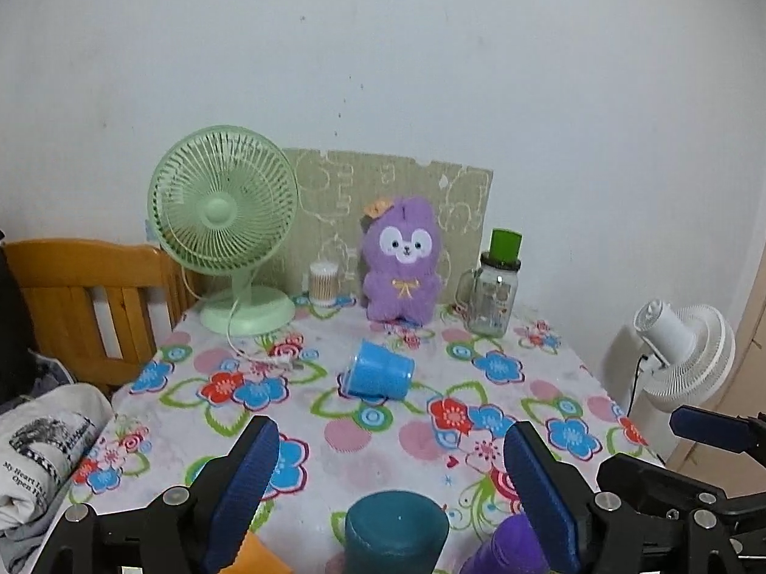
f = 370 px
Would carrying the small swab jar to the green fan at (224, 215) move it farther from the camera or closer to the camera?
closer
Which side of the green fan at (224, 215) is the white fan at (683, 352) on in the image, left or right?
right
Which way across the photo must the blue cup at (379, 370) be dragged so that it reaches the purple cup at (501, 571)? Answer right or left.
right
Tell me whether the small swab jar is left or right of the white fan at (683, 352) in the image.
left
